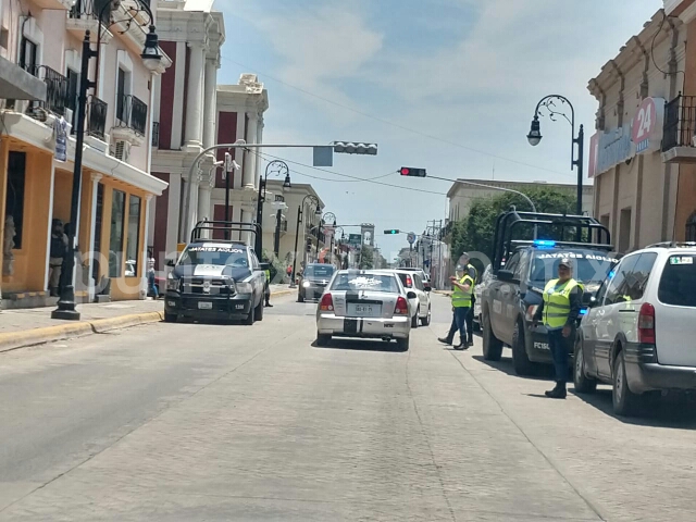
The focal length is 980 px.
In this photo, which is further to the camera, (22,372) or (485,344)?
(485,344)

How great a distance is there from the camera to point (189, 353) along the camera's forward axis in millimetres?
16031

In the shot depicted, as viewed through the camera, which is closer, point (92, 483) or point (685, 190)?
point (92, 483)

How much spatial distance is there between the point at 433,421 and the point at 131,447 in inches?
130

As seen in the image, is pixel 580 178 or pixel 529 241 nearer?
pixel 529 241

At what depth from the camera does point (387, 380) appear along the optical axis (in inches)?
529

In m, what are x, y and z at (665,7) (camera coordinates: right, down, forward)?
(8.31, -6.66, 25.64)

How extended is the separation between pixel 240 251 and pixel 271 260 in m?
43.2

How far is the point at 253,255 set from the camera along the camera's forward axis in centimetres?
2527

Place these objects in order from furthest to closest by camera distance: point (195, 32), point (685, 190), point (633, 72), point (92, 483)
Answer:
point (195, 32)
point (633, 72)
point (685, 190)
point (92, 483)

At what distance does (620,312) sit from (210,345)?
28.9ft

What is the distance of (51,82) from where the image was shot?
23.3 metres

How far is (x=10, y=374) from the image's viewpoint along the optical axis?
40.5 ft

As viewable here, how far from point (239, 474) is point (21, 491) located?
153cm

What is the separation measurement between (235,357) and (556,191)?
5961 cm

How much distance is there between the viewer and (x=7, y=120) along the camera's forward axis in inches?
806

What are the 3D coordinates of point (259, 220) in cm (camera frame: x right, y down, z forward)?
(-434, -200, 4794)

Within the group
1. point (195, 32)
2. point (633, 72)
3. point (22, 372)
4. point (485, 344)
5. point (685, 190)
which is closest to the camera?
point (22, 372)

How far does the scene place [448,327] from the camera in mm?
27516

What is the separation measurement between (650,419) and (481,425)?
2291mm

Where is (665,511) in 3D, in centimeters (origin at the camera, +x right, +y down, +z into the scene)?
(212, 168, 654)

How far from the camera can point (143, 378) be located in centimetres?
1238

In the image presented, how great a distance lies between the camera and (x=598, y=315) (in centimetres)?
1205
